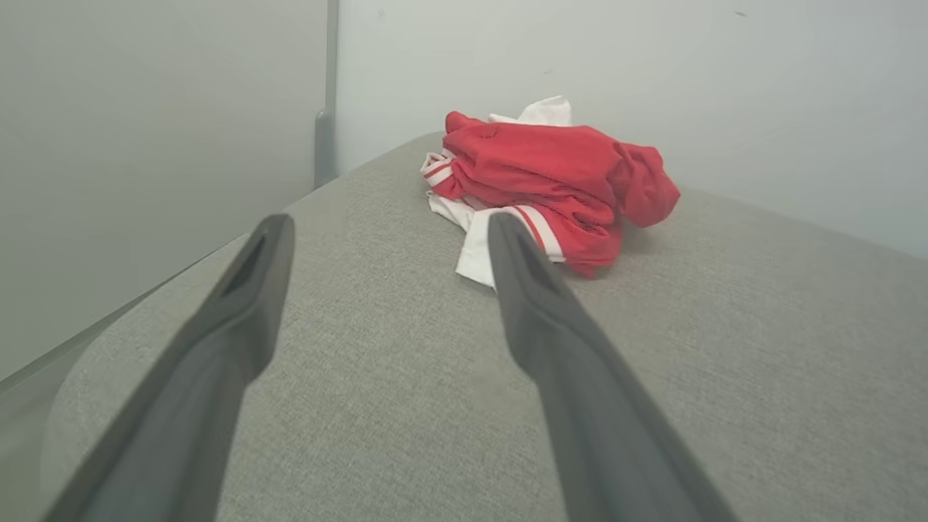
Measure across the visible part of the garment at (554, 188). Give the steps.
Real span ≈ 17.6 cm
Endpoints: (430, 208), (663, 172)
Span in the image = √((663 − 430)² + (208 − 172)²) = 236 px
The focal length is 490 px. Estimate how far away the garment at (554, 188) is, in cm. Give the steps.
Depth = focal length × real span ÷ span in the image = 490 × 17.6 ÷ 236 = 36.5 cm
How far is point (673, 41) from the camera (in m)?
0.617
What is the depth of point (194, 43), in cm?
64.1
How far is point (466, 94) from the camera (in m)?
0.804
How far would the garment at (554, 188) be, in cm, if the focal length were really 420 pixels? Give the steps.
Depth = focal length × real span ÷ span in the image = 420 × 17.6 ÷ 236 = 31.3 cm
